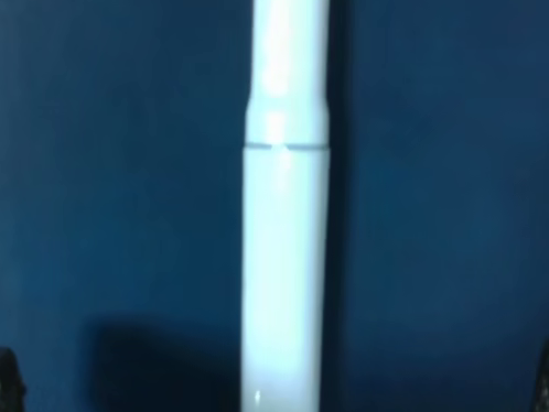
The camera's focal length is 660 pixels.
- please estimate depth for the spot at (278,50)
Answer in a sentence.
- That's 12.2 cm.
- Let me check the distance from the spot at (278,50) to the spot at (426,172). Answer in a sentence.
- The distance is about 4.5 cm.
- distance from camera to the spot at (305,286)? Tell me briefly.
- Around 12.8 cm.
- Looking at this photo, what's the depth of the spot at (45,396)? Tell me briefly.
- Approximately 14.5 cm.
